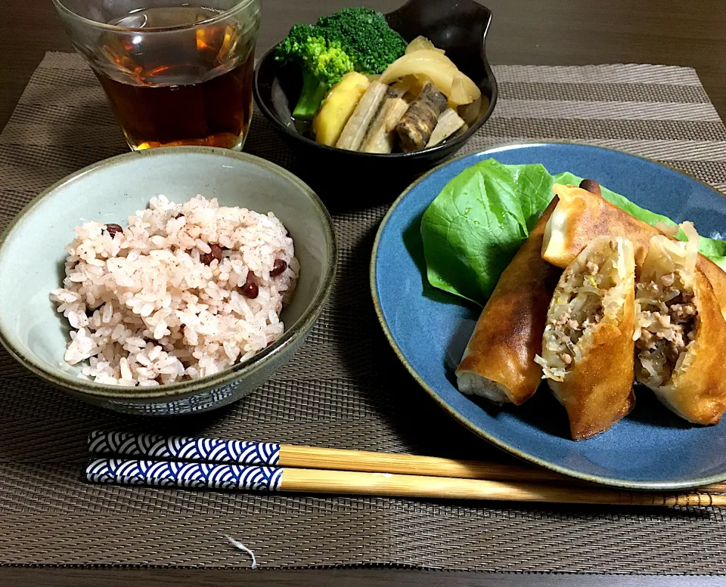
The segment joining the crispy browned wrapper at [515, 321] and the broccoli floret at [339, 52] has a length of six inches.
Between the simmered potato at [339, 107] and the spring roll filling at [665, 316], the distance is seven inches.
